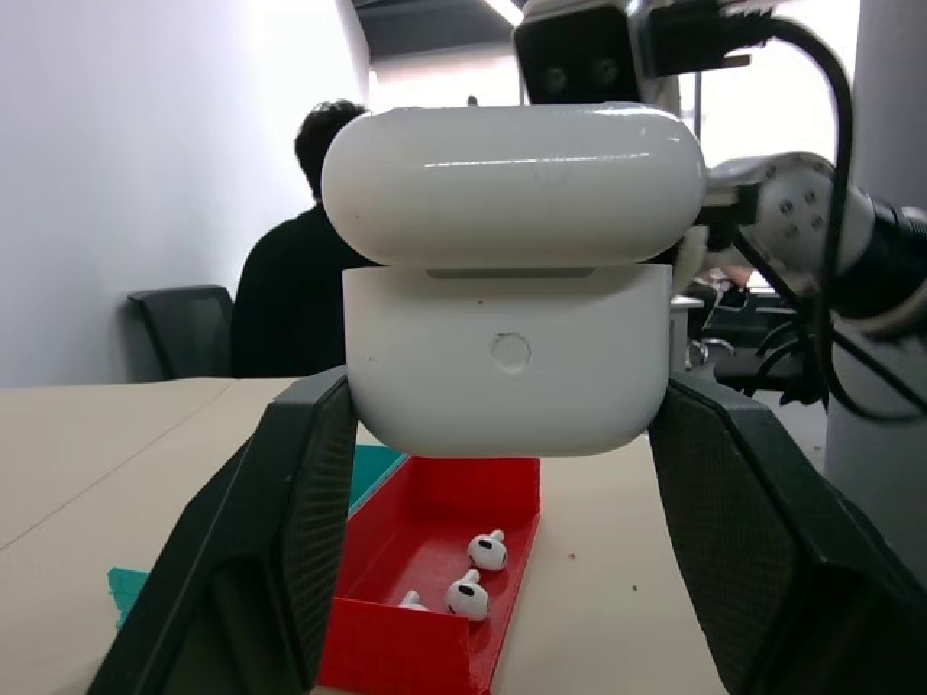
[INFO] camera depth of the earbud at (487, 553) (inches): 12
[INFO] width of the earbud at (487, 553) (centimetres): 2
